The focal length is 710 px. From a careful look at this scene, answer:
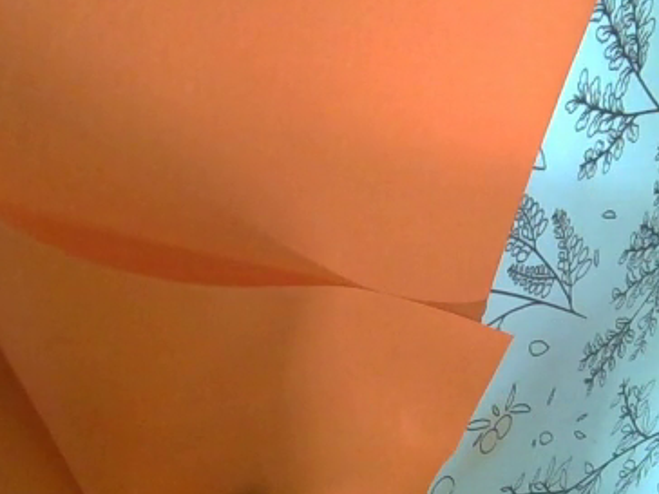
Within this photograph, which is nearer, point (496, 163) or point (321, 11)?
point (321, 11)

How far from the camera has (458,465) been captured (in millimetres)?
124

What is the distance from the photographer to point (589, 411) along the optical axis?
0.15 metres

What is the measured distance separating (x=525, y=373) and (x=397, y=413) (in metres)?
0.04

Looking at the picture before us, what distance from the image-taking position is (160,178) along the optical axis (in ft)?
0.23

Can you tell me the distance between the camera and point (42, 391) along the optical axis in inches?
2.65

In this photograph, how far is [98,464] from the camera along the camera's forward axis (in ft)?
0.24

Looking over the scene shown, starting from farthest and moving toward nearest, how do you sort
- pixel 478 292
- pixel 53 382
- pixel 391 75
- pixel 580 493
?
1. pixel 580 493
2. pixel 478 292
3. pixel 391 75
4. pixel 53 382

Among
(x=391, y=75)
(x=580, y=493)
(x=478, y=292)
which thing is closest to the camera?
(x=391, y=75)

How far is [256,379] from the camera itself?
85 millimetres

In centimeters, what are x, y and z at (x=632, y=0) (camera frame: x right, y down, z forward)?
(4.8, -3.9, 12.0)

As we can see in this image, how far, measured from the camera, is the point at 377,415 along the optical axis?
0.336 feet

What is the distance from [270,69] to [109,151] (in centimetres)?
2.0

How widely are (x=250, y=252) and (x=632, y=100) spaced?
0.08 m

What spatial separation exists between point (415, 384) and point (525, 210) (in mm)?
33

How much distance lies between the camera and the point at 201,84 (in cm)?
7.1

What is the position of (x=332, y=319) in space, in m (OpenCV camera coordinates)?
(0.000, 0.009, 0.092)

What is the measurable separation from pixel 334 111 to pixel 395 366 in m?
0.04

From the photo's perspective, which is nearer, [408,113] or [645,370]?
[408,113]

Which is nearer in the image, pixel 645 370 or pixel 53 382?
pixel 53 382

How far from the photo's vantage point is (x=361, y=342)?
0.10 meters

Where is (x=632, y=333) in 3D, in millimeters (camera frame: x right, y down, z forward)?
(63, 18, 156)
